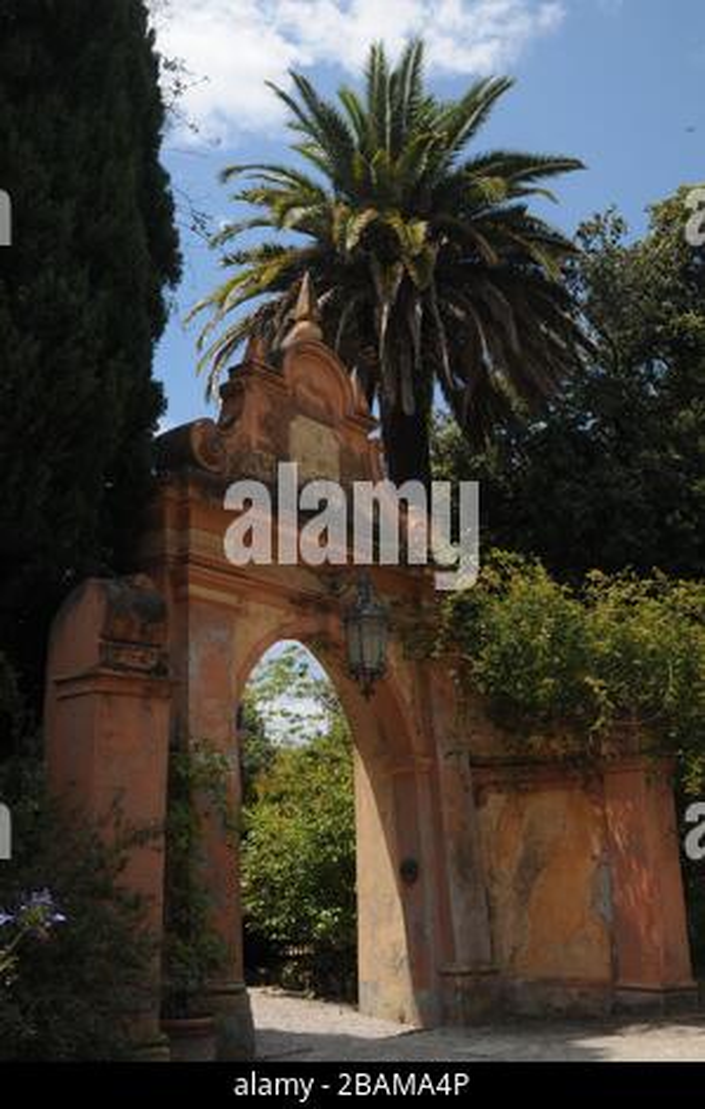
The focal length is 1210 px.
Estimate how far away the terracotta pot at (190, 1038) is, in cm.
773.4
